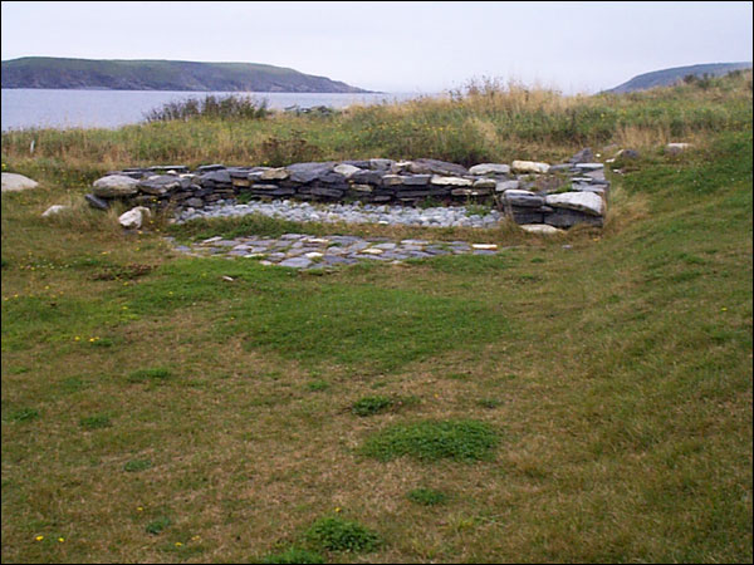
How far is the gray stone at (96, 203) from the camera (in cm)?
945.3
